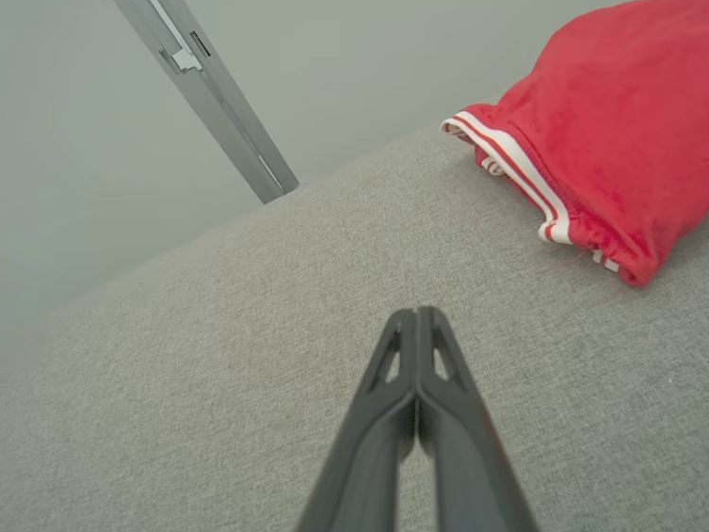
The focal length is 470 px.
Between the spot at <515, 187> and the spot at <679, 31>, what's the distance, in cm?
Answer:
approximately 11.6 cm
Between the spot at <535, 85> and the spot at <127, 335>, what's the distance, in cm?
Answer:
approximately 34.5 cm
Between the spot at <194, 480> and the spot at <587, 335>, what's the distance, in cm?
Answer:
approximately 20.7 cm
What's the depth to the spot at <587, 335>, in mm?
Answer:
approximately 196 mm
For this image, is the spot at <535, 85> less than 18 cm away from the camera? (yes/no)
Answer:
no
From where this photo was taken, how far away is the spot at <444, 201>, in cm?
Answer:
approximately 31.2 cm
